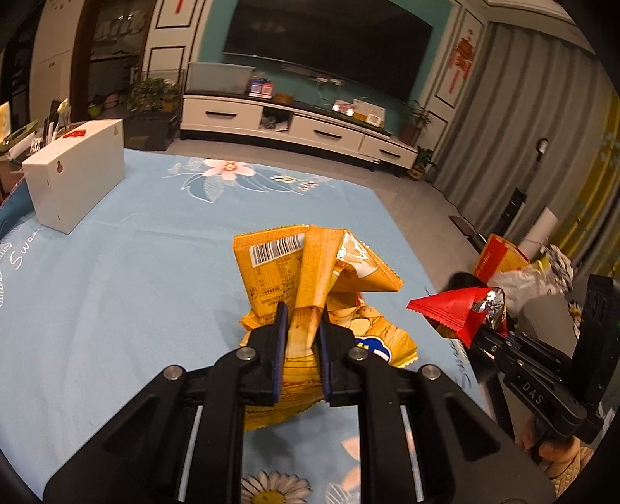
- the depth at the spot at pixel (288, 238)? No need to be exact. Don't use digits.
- Fourteen centimetres
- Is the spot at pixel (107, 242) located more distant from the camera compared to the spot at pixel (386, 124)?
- No
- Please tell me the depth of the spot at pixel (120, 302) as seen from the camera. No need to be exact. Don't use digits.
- Twenty centimetres
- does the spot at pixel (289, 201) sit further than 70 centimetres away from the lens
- No
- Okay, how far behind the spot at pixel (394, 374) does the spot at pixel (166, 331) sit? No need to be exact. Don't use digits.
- Thirteen centimetres
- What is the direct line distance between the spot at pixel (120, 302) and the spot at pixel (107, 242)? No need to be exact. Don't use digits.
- Ten centimetres
